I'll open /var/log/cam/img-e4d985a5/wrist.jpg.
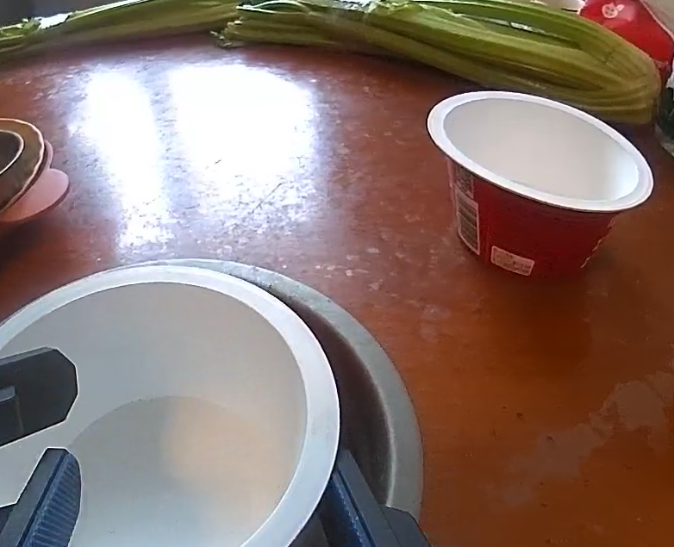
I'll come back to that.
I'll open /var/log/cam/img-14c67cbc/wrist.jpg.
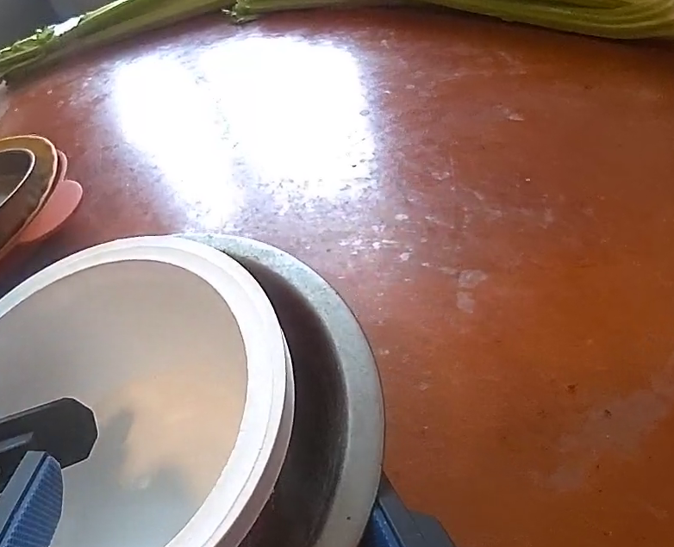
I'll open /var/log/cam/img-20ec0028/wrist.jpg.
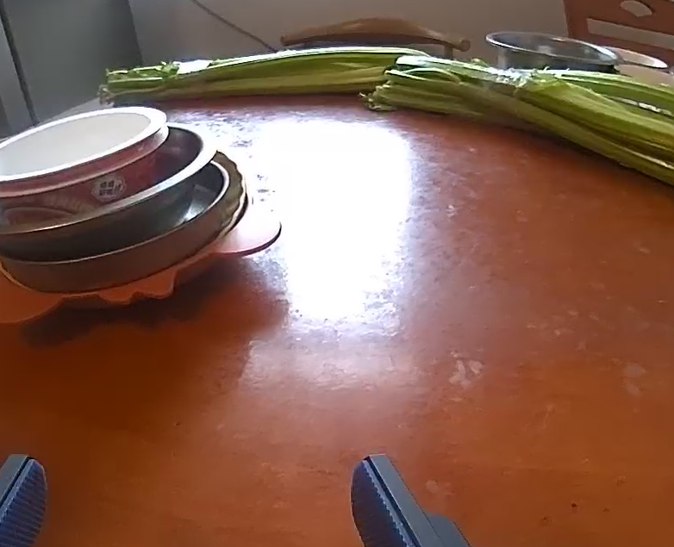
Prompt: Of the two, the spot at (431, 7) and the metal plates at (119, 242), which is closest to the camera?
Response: The metal plates at (119, 242)

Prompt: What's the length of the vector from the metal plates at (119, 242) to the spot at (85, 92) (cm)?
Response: 109.4 cm

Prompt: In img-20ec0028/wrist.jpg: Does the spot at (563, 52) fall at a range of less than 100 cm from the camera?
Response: Yep

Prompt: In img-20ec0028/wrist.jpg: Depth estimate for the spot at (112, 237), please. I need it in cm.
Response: 22.1 cm

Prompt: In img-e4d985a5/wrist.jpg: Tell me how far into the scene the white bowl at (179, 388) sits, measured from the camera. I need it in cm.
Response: 15.9 cm

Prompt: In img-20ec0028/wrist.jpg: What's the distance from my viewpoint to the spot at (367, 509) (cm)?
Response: 10.6 cm

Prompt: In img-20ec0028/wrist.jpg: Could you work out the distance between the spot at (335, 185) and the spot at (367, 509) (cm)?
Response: 29.8 cm

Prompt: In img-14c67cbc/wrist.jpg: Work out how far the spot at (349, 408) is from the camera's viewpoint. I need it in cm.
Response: 10.2 cm

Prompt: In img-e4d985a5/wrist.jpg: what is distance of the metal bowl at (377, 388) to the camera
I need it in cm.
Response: 13.8 cm

